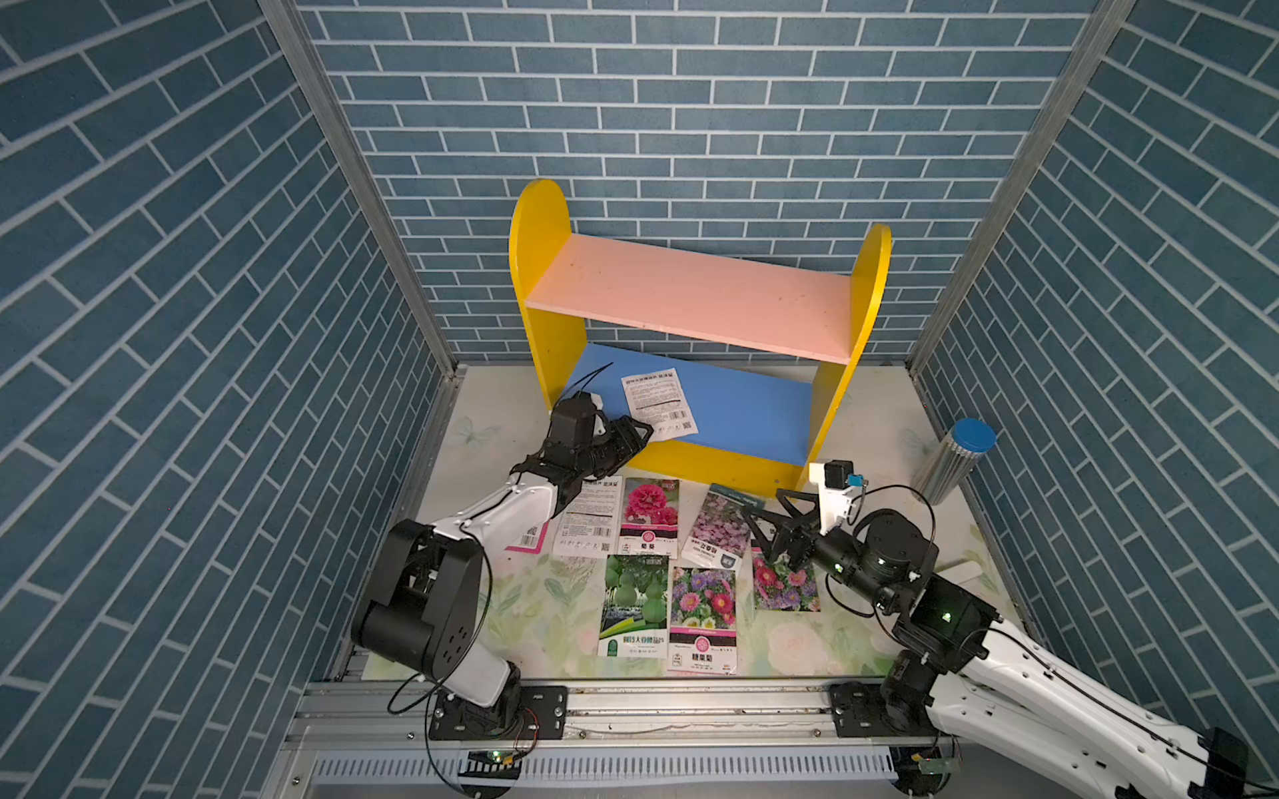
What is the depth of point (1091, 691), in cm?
47.2
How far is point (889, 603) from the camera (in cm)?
57.3
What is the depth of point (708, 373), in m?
1.028
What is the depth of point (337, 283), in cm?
84.8
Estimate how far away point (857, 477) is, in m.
0.596
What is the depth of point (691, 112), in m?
0.822
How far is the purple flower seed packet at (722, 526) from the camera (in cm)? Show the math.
Endpoints: (710, 563), (735, 490)
Actual size ≈ 15.7 cm
Size in pixels = sqrt((735 - 710)^2 + (563 - 490)^2) = 77 px
Focal length ≈ 490 px
Distance from the camera = focal length * actual size / size in pixels = 490 * 15.7 / 77 = 99.9 cm
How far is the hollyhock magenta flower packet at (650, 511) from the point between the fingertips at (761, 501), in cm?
32.8
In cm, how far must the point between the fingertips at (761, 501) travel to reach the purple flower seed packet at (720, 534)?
26.0
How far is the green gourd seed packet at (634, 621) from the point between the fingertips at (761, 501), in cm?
32.6
